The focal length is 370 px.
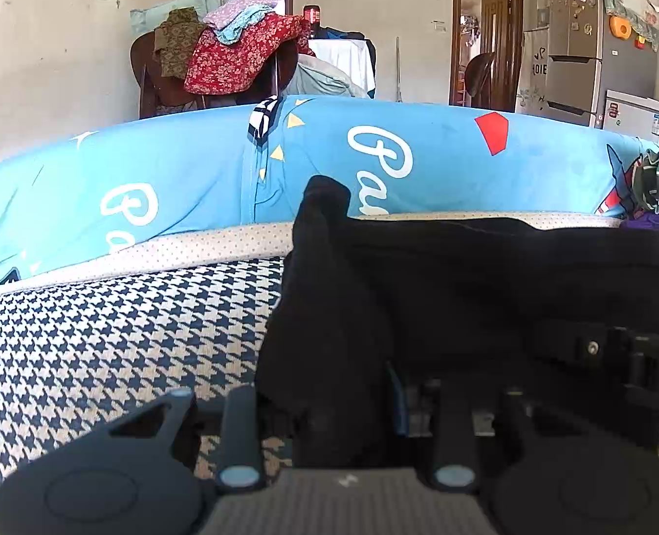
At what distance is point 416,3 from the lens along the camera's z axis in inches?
125.74

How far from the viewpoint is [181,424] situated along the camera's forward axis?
7.6cm

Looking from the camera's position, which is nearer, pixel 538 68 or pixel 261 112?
pixel 261 112

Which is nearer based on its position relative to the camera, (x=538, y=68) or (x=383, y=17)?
(x=538, y=68)

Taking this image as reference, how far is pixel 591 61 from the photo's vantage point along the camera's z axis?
60.73 inches

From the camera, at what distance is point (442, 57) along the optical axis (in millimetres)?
3507

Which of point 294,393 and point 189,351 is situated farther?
point 189,351

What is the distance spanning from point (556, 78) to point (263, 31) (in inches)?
86.47

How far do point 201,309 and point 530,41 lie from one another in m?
3.427

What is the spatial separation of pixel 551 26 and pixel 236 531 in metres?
3.075

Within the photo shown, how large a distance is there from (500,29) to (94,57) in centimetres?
442.3

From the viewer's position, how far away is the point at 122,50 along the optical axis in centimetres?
112.4

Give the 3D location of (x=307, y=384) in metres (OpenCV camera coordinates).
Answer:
(-0.006, 0.033, 0.099)

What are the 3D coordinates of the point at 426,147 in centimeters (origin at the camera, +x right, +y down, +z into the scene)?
(12.6, -16.0, 45.1)

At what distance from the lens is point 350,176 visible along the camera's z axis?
0.446 m

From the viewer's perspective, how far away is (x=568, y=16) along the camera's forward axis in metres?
1.620

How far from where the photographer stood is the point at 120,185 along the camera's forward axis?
0.397 metres

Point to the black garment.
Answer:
(461, 298)
